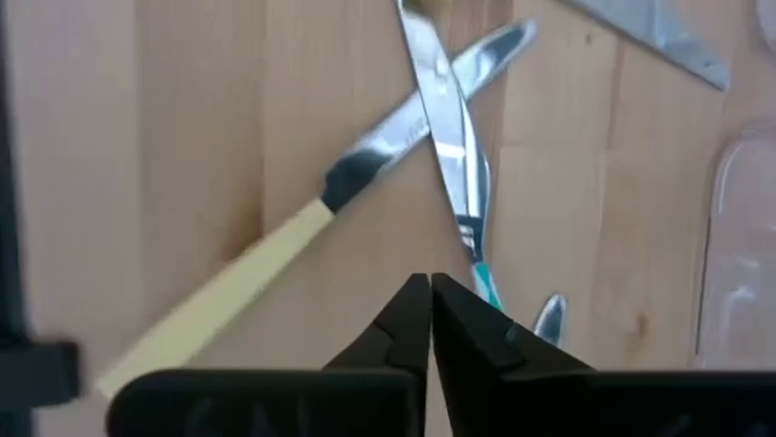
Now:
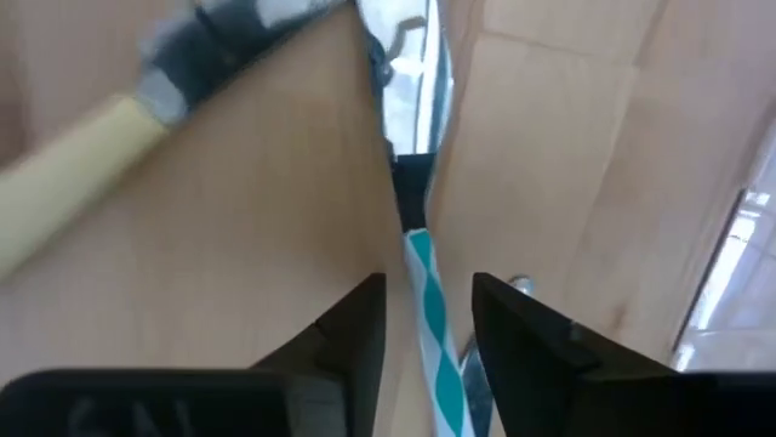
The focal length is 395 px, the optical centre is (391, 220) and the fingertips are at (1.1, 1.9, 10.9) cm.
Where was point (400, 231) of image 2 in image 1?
[470, 269]
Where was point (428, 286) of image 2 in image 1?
[490, 299]
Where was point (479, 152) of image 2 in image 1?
[512, 214]
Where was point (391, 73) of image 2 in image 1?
[447, 168]
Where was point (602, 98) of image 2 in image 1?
[588, 174]
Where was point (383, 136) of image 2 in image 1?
[451, 209]
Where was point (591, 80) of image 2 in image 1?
[577, 163]
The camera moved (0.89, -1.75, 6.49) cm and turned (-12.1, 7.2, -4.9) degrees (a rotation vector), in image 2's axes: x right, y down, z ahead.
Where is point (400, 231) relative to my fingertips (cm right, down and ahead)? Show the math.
Match in image 1: (470, 269)
Lens distortion: small
Without the rotation = (470, 269) rotated by (12.1, -7.2, 4.9) degrees = (418, 189)
Parallax in y = 189 - 231 = -42 px
Pixels from centre = 189 - 220 = -31 px
Depth = (focal length × move down - pixels from centre × move ahead) / parallax = (395 × (-1.75) - (-31) × 6.49) / (-42) = (-691.25 - (-201.19)) / (-42) = -490.06 / (-42) = 11.7 cm
Right of the camera = (x - centre x) × depth / focal length = (400 - 391) × 11.7 / 395 = 0.3 cm
Down from the camera = (y - centre y) × depth / focal length = (231 - 220) × 11.7 / 395 = 0.3 cm
Offset = (right, down, depth) - fingertips = (0.3, 0.3, 11.7) - (1.1, 1.9, 10.9) = (-0.8, -1.6, 0.8) cm
Between the fingers? maybe
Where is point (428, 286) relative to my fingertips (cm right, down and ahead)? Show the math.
Match in image 1: (490, 299)
Lens distortion: small
Without the rotation = (490, 299) rotated by (12.1, -7.2, 4.9) degrees = (434, 219)
Parallax in y = 219 - 286 = -67 px
Pixels from centre = 219 - 220 = -1 px
Depth = (focal length × move down - pixels from centre × move ahead) / parallax = (395 × (-1.75) - (-1) × 6.49) / (-67) = (-691.25 - (-6.49)) / (-67) = -684.76 / (-67) = 10.2 cm
Right of the camera = (x - centre x) × depth / focal length = (428 - 391) × 10.2 / 395 = 1.0 cm
Down from the camera = (y - centre y) × depth / focal length = (286 - 220) × 10.2 / 395 = 1.7 cm
Offset = (right, down, depth) - fingertips = (1.0, 1.7, 10.2) - (1.1, 1.9, 10.9) = (-0.1, -0.2, -0.7) cm
Between the fingers? yes
